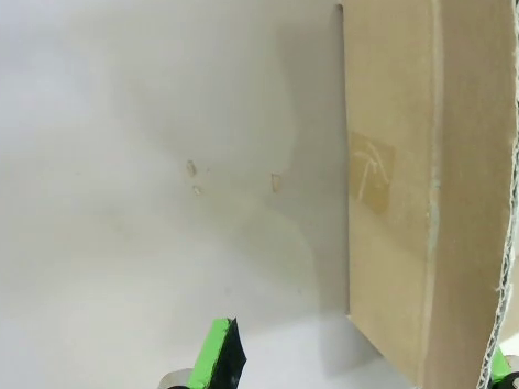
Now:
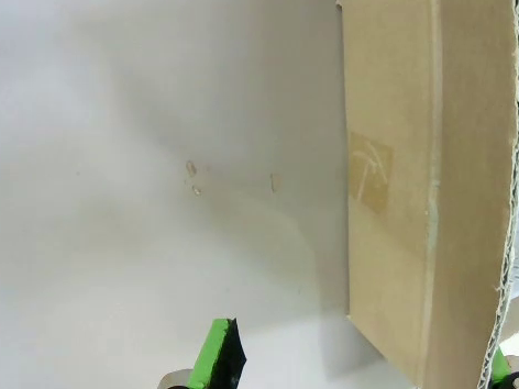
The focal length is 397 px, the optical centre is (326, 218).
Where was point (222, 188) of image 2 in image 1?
[222, 189]
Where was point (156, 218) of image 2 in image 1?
[156, 218]
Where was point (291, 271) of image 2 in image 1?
[292, 272]
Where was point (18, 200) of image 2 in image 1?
[17, 201]
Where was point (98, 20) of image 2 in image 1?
[97, 20]
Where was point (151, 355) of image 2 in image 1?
[151, 356]
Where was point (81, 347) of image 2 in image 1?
[81, 348]
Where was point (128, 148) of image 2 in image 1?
[127, 149]
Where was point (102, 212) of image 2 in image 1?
[102, 213]
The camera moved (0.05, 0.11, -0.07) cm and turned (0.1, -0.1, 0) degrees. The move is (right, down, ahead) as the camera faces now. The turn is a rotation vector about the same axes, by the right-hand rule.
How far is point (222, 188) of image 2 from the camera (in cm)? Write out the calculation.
Match in image 1: (222, 189)
Lens distortion: small
Without the rotation = (222, 189) rotated by (-0.1, 0.1, 0) degrees = (223, 190)
Parallax in y = 190 - 188 = 2 px, too small to triangulate
Depth by eye ≈ 25.4 cm
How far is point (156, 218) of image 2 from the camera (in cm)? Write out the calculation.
Match in image 1: (156, 218)
Lens distortion: too large to triangulate
Depth by eye ≈ 24.0 cm
